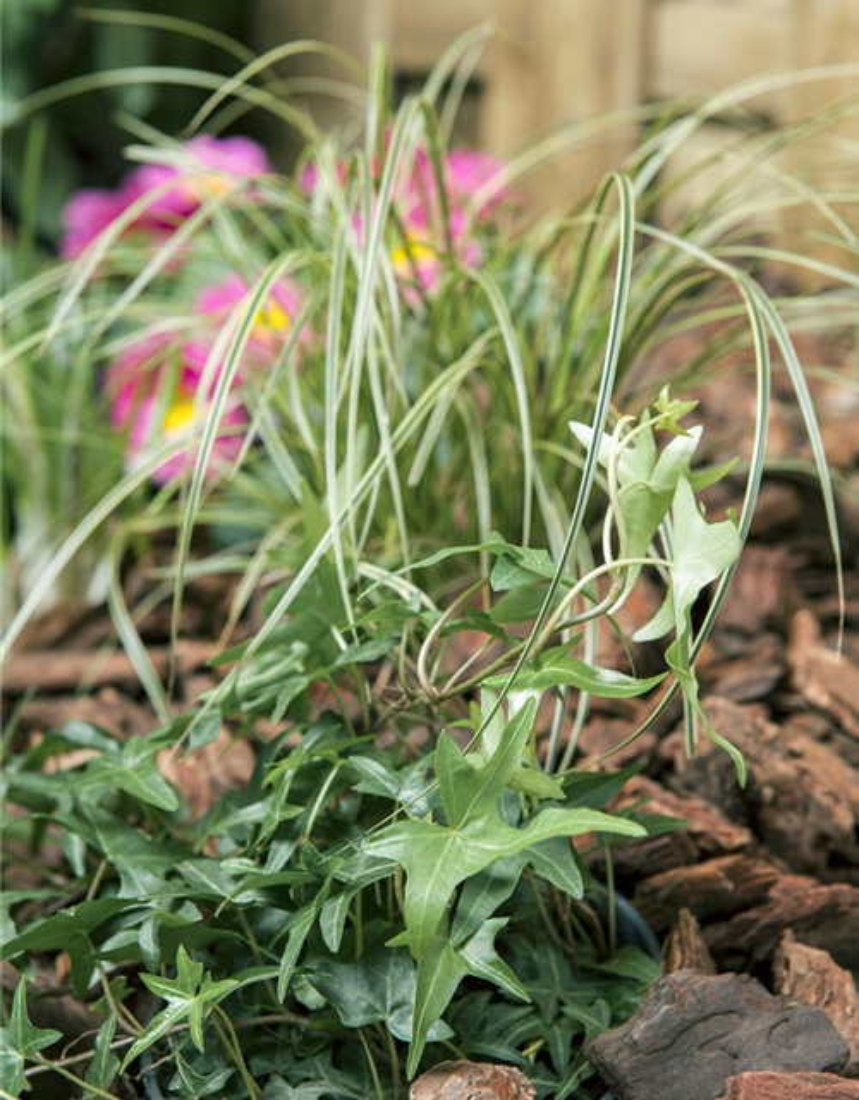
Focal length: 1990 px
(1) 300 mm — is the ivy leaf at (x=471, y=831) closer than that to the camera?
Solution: nope
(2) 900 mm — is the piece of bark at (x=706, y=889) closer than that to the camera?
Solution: yep
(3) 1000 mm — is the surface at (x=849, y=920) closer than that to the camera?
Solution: yep
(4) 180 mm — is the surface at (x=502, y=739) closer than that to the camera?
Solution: nope
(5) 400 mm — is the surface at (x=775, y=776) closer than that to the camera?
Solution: nope
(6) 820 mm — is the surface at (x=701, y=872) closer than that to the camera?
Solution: yep
